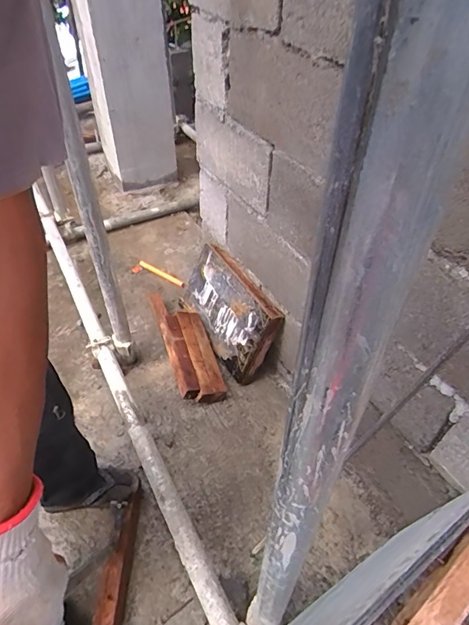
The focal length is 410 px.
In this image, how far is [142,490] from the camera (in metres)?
1.011

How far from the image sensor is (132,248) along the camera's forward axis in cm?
184.5

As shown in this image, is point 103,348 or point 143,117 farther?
point 143,117

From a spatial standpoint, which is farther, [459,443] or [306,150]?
[306,150]

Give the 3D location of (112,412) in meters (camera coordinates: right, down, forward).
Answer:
(-0.349, 0.285, 1.167)

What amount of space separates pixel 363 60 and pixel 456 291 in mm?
569

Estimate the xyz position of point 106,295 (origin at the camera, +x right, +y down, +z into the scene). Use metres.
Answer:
(-0.344, -0.046, 1.095)

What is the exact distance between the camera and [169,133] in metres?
1.979

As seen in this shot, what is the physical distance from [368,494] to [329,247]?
0.995 meters

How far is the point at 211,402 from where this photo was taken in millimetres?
1223

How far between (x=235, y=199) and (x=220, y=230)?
18.6 cm

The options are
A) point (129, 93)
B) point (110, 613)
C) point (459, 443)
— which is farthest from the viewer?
point (129, 93)

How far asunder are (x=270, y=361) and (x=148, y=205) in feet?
3.767

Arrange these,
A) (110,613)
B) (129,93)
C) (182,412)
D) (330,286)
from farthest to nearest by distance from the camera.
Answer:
(129,93), (182,412), (110,613), (330,286)

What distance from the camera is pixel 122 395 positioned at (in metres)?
1.103

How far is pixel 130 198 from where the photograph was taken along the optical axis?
2.090 metres

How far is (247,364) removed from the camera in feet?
3.934

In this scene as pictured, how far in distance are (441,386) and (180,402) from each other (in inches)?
29.07

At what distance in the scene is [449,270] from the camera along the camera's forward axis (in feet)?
2.000

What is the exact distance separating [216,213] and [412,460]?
0.900m

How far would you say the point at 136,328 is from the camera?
1442 mm

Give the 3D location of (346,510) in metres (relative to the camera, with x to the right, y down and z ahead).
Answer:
(0.270, 0.480, 0.990)

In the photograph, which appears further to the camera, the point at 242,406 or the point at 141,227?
the point at 141,227
